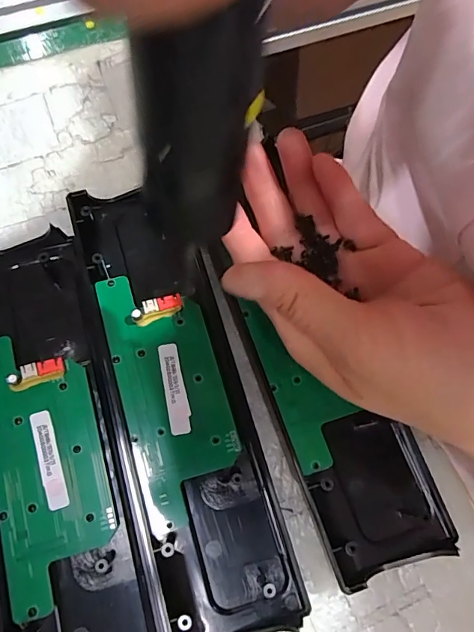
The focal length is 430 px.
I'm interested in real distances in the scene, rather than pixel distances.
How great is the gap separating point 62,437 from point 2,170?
177 mm

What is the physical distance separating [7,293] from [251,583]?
20.5cm

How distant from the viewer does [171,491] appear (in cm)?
20.7

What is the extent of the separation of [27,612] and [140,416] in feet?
0.336

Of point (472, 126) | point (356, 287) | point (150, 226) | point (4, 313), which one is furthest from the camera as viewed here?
point (150, 226)

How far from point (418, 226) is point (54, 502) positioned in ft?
0.729

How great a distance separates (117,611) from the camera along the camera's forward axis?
19.3cm

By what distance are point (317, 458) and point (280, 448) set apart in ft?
0.067

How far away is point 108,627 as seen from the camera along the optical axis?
19.0cm

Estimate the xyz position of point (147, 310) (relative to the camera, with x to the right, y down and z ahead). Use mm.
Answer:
(-50, -2, 235)

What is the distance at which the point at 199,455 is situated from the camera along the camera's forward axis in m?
0.216

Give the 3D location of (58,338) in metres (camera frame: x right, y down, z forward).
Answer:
(-0.101, 0.013, 0.237)

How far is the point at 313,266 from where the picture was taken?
0.635 ft

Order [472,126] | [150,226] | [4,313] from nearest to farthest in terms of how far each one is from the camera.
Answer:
1. [472,126]
2. [4,313]
3. [150,226]

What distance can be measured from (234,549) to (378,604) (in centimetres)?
7.7

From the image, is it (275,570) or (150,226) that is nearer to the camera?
(275,570)

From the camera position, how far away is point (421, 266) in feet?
0.614

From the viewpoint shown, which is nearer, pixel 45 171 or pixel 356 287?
pixel 356 287

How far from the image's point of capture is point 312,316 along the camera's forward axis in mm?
154

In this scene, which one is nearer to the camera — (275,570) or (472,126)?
(472,126)

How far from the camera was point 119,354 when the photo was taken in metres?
0.230

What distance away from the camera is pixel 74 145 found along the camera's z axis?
284mm

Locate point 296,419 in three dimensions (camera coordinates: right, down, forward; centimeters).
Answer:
(3.1, 5.6, 23.1)
